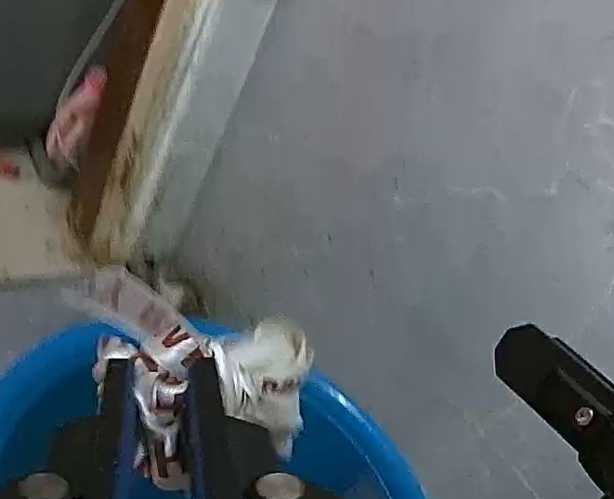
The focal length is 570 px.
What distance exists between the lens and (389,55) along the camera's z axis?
2.293ft

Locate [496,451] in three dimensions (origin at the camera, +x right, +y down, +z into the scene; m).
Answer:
(0.246, 0.243, 0.651)

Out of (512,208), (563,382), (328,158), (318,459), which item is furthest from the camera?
(328,158)

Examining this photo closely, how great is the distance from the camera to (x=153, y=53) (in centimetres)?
78.9

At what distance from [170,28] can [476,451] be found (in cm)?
70.9

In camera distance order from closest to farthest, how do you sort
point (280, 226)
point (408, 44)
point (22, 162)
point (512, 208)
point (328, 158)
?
1. point (512, 208)
2. point (408, 44)
3. point (328, 158)
4. point (280, 226)
5. point (22, 162)

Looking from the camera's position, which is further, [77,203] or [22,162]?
[22,162]

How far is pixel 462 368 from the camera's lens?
26.73 inches

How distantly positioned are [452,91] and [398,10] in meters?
0.129

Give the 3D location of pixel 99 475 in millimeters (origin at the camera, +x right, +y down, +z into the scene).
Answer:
(-30, 35, 78)

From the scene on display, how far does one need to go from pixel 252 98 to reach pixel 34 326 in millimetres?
494

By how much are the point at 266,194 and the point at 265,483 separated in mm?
802

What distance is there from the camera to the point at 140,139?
86.0cm

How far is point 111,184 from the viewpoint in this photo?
90.7cm

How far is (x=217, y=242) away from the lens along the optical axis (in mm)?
960

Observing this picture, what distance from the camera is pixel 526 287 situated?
0.616 meters

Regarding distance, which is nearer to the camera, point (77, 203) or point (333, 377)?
point (333, 377)

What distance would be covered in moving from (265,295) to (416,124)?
36.9 cm

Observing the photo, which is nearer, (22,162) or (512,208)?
(512,208)

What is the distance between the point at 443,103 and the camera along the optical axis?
660mm

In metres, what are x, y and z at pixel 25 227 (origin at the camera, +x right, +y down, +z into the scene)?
(-0.514, -0.040, 0.956)

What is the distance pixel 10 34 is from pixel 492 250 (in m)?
0.911

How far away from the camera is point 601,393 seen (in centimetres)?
13.7
